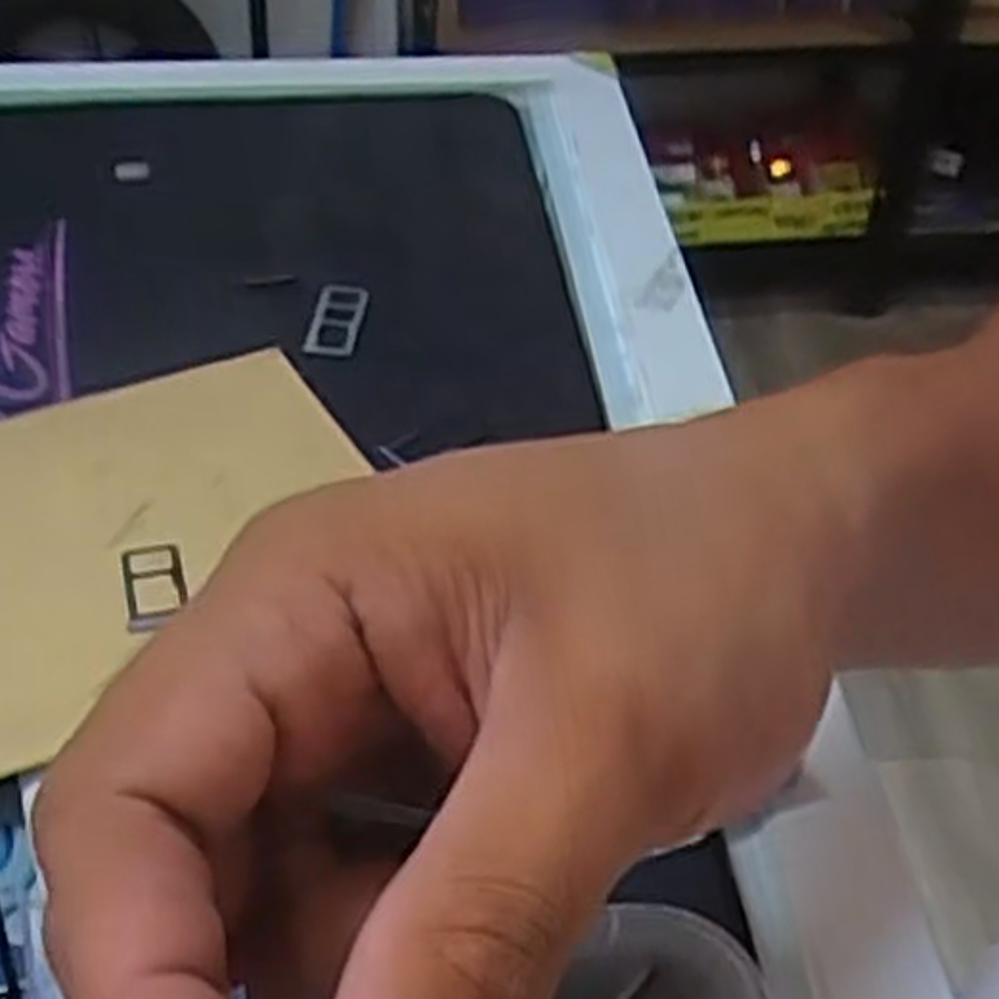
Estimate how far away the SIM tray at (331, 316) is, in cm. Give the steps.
Edge pixels: (348, 285), (325, 357)
Real span ≈ 2.6 cm
Apparent span = √((348 - 325)² + (357 - 285)²) = 76 px
Focal length ≈ 1400 px
Distance from the camera = focal length × real span / apparent span = 1400 × 2.6 / 76 = 47.9 cm
